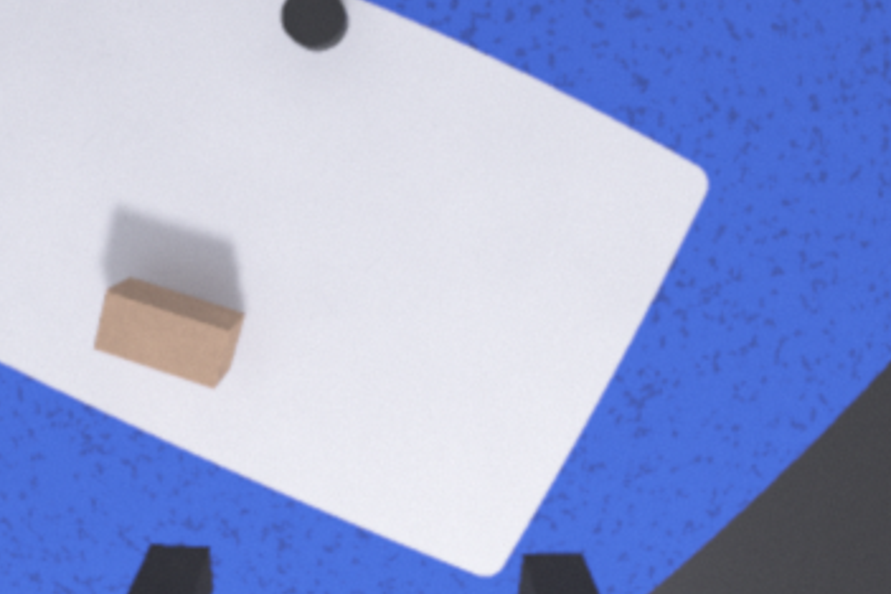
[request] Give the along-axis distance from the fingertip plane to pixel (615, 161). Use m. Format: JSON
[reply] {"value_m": 0.245}
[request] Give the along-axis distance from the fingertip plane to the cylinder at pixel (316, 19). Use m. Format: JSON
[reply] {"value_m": 0.233}
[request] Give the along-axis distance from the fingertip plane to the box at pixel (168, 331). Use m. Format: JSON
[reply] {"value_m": 0.215}
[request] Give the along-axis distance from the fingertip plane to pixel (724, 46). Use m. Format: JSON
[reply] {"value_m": 0.245}
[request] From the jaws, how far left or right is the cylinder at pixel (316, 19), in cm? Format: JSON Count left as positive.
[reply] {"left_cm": 2.6}
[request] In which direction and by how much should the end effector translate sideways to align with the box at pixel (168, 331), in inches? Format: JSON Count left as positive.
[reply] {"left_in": 3.9}
